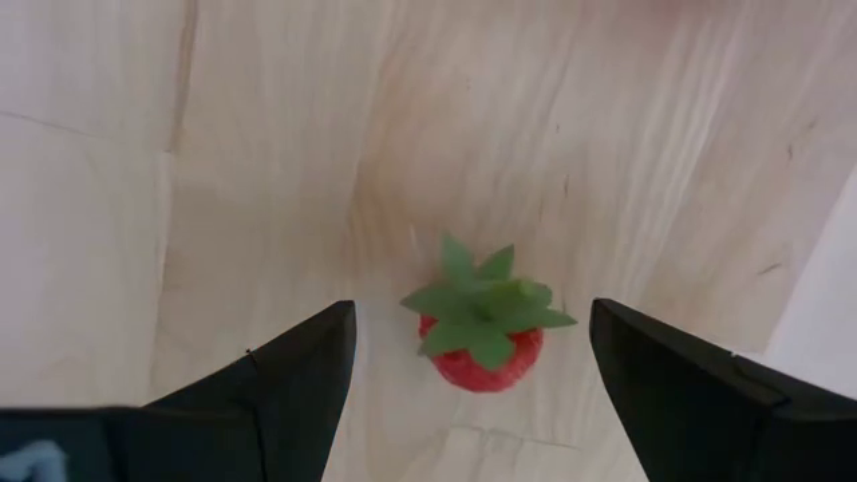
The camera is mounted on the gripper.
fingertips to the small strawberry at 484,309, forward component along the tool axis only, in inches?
~0.5 in.

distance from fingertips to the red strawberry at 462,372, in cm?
~1.8 cm.

